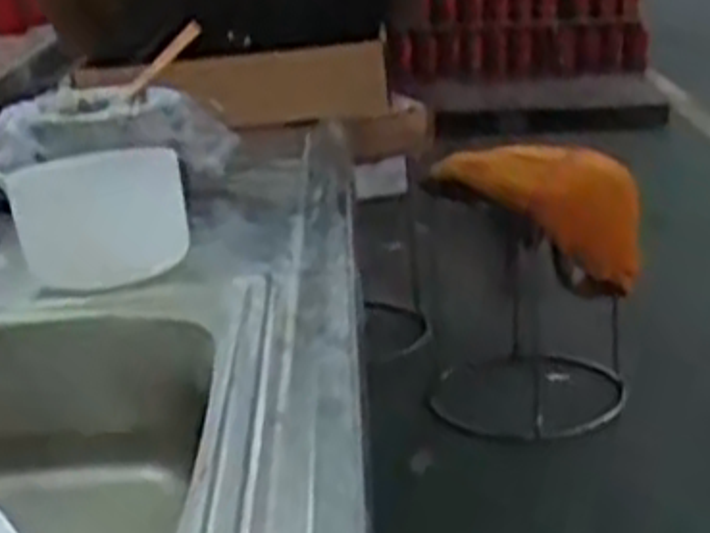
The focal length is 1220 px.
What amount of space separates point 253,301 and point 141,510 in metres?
0.159

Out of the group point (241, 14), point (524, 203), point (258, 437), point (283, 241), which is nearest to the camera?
point (258, 437)

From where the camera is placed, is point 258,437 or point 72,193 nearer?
point 258,437

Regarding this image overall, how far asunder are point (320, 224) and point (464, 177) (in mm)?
1107

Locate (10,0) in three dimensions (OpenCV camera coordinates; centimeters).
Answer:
(-54.3, -42.0, 199.1)

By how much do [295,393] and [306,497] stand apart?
125 mm

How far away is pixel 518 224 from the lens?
201.5 centimetres

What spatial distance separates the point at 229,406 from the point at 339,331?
0.120 meters

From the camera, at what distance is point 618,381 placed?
2305 millimetres

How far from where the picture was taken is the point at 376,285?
2784 millimetres

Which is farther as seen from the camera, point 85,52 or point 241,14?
point 85,52

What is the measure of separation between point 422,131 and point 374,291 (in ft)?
2.220

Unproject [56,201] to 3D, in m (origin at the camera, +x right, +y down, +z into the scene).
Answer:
(-0.208, -0.046, 0.876)

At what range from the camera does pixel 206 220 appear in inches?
40.34

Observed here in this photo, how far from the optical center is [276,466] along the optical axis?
2.032 feet

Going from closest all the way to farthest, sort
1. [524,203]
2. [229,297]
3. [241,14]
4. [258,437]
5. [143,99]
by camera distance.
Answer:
[258,437] < [229,297] < [143,99] < [241,14] < [524,203]

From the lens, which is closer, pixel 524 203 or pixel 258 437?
pixel 258 437

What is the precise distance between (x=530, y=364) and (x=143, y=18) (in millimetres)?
1208

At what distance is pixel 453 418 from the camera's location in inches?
83.24

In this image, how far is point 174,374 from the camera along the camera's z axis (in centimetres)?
85.5

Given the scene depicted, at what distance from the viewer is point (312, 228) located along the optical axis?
97.5 centimetres

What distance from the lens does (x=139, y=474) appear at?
83.2 centimetres

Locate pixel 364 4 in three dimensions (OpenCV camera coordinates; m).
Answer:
(0.011, -0.277, 1.300)
